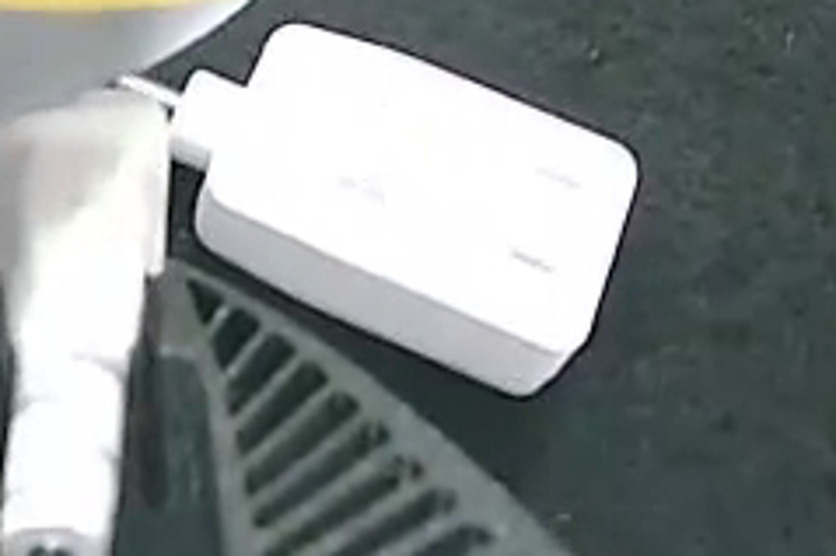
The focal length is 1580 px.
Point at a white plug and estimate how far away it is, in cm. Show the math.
Position in the image: (449, 218)
Opposite edges: (175, 106), (605, 285)
Size in the image = sqrt((605 - 175)^2 + (285 - 106)^2) = 466 px
True size: about 5.7 cm
Depth = focal length * true size / size in the image = 1580 * 5.7 / 466 = 19.3 cm
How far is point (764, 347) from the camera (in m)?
0.21
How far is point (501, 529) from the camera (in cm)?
9.8
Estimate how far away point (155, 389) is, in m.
0.12
